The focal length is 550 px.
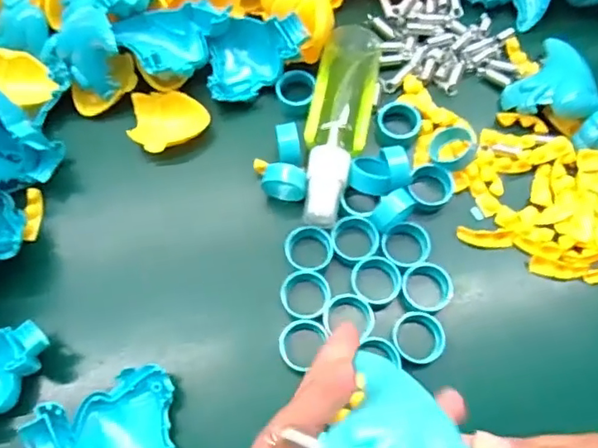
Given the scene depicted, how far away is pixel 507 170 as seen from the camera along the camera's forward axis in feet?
1.055

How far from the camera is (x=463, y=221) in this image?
1.029ft

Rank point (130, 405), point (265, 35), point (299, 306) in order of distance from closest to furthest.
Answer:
point (130, 405)
point (299, 306)
point (265, 35)

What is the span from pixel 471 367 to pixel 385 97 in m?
0.166

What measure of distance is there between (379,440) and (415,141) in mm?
202

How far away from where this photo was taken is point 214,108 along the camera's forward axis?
1.130 ft

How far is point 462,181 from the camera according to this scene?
31.1cm

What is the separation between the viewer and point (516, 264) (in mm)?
301

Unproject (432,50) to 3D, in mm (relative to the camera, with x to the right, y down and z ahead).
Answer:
(84, -110, 346)

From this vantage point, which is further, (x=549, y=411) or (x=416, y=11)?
(x=416, y=11)

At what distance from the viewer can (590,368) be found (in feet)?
0.957

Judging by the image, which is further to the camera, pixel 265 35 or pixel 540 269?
pixel 265 35

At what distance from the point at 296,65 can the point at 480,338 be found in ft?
0.635

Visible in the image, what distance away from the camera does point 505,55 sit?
0.349 metres

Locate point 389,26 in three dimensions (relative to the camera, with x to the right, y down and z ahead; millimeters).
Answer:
(58, -127, 353)

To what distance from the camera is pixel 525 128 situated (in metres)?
0.330

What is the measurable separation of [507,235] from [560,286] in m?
0.038

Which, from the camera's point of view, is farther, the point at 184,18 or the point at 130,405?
the point at 184,18

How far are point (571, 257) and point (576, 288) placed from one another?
0.055 feet

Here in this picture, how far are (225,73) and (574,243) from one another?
0.734 ft

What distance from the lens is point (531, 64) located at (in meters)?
0.343

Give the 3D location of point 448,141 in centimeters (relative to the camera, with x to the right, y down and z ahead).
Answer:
(8.8, -4.9, 32.4)

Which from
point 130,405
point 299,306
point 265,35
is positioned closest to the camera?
point 130,405
